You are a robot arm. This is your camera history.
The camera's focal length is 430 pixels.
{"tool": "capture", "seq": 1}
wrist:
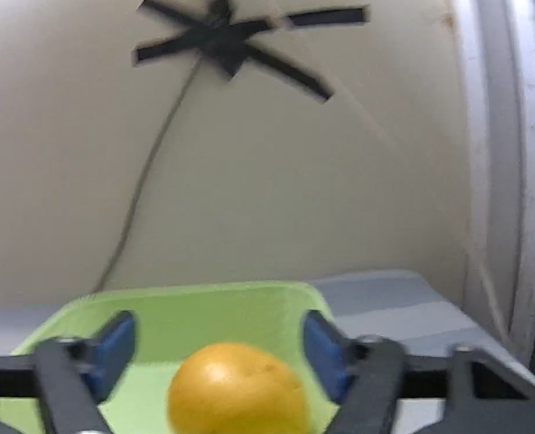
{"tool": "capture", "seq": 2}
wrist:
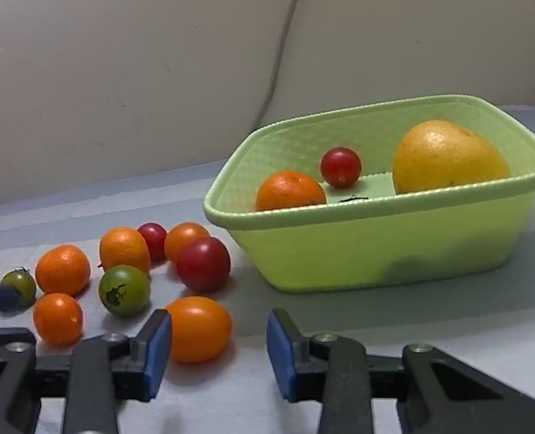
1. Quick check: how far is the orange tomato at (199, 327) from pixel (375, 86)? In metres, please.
about 0.327 meters
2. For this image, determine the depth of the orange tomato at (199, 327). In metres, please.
about 0.162 meters
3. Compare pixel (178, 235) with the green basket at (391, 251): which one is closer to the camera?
the green basket at (391, 251)
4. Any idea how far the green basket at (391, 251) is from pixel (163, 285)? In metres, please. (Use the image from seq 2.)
about 0.126 meters
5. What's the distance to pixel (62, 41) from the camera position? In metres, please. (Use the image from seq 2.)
about 0.411 meters
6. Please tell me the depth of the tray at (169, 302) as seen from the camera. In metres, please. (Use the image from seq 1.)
about 0.267 meters
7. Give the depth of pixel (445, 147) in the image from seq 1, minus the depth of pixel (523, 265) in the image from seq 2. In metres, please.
0.221 meters
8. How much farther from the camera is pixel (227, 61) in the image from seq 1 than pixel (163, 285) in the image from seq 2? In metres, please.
0.134 meters
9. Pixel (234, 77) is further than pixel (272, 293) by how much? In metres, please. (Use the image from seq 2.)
about 0.214 meters
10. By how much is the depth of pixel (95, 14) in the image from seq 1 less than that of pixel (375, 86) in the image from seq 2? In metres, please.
0.055 meters
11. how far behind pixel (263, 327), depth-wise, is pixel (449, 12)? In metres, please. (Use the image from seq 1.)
about 0.103 meters
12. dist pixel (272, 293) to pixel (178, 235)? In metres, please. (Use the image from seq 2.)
about 0.064 meters
